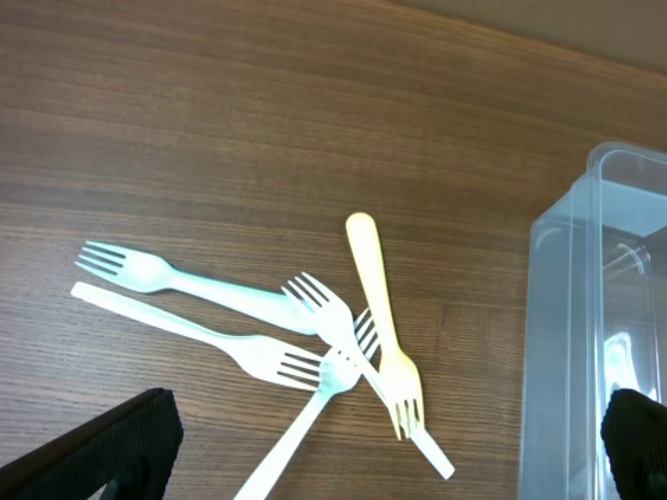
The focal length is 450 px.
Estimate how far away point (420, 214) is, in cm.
35.4
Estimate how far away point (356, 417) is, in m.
0.294
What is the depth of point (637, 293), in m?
0.372
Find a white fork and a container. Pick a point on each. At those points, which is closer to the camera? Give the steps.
White fork: at (273, 360), depth: about 29.2 cm
Container: at (659, 314), depth: about 37.0 cm
Comparison: 29.2 < 37.0
Closer to the camera: white fork
